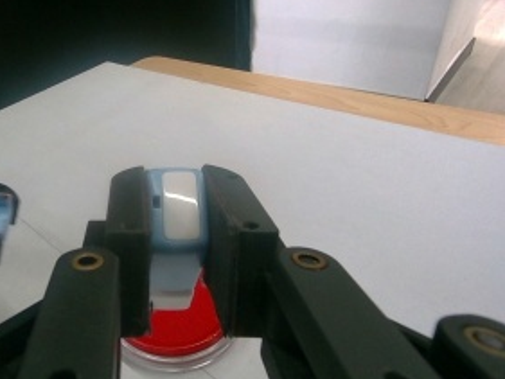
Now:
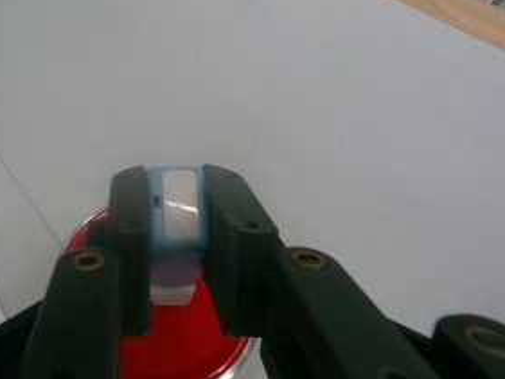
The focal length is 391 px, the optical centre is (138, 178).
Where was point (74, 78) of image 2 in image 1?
[99, 194]
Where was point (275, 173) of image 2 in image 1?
hidden
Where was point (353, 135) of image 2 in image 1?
[293, 191]
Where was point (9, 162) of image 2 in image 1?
[65, 251]
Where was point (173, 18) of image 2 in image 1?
[159, 146]
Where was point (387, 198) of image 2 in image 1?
[322, 223]
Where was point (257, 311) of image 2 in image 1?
on the gripper
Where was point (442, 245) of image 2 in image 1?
[364, 243]
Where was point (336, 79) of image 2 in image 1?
[276, 160]
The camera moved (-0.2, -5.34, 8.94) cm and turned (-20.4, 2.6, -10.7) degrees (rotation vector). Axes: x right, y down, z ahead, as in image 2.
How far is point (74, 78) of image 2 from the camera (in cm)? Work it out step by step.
In image 1: (99, 194)
Lens distortion: small
Without the rotation = (99, 194) rotated by (20.4, -2.6, 10.7) degrees = (89, 41)
Disparity in y = 41 - 78 = -37 px
Pixels from centre = 41 - 178 = -137 px
Depth = (focal length * move down - pixels from centre * move ahead) / disparity = (391 * (-5.34) - (-137) * 8.94) / (-37) = (-2087.94 - (-1224.78)) / (-37) = -863.16 / (-37) = 23.3 cm
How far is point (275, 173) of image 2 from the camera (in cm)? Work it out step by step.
In image 1: hidden, so can't triangulate
Depth ~ 19.4 cm
